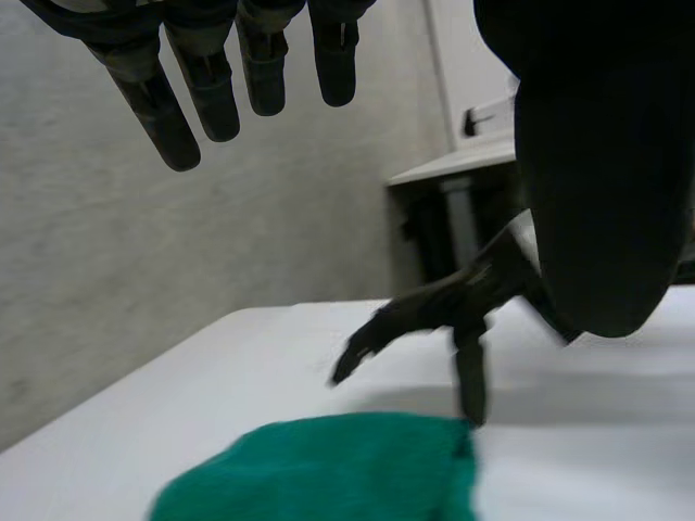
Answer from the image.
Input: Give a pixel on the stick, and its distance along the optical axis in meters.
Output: I can't see the stick here.
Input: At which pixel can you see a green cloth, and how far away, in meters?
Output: (327, 470), 0.35 m
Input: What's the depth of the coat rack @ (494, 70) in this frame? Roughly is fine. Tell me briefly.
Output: I can't tell, because I don't see any coat rack.
